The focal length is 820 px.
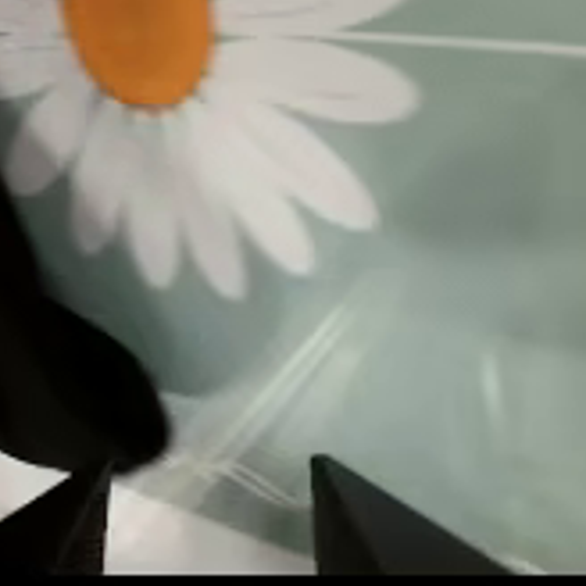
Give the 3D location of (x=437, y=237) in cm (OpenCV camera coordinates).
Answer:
(2.8, -1.1, 16.6)

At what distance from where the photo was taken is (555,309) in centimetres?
16.2

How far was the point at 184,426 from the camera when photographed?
228 mm

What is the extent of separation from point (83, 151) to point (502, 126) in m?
0.099

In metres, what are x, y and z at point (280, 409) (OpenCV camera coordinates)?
(-0.003, 0.029, 0.207)

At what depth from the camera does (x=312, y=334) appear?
0.191 metres

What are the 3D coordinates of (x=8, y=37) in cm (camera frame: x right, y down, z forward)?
(-6.7, -6.1, 19.0)

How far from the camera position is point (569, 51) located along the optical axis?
5.52 inches

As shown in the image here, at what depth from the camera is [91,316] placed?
0.224 meters

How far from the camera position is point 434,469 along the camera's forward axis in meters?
0.194

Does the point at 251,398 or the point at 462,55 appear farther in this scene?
the point at 251,398

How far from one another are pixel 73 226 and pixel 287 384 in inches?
2.73

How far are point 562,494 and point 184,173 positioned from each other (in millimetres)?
109

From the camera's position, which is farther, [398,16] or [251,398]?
[251,398]

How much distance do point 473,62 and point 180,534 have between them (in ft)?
0.559

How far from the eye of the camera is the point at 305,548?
0.751ft

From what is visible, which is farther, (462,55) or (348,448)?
(348,448)

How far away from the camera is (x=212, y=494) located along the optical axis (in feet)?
0.777

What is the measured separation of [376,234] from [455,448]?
0.054 metres

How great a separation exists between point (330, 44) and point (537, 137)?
41mm

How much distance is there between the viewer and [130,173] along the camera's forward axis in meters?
0.193
